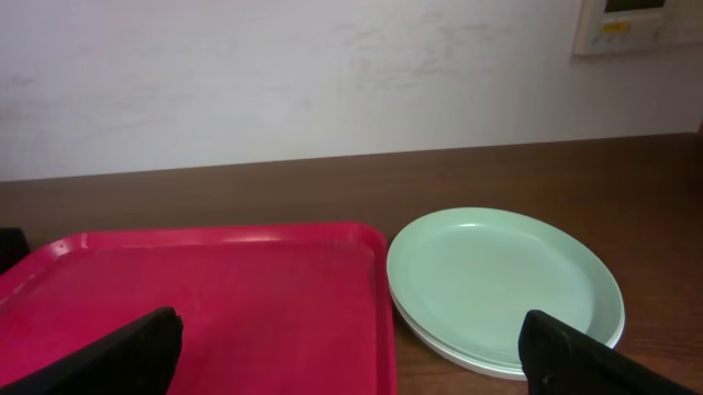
I'd like to know the distance between pixel x=565, y=342 and the pale wall panel at pixel x=644, y=25.
=> 25.2 inches
What distance separates the pale wall panel at pixel x=644, y=25 from the camera?
=> 20.0 inches
Between pixel x=190, y=314 and pixel x=303, y=243, which is at greater depth?
=> Pixel x=303, y=243
Roughly how far is pixel x=575, y=257 from pixel x=303, y=243 in the actual scene?
=> 10.8 inches
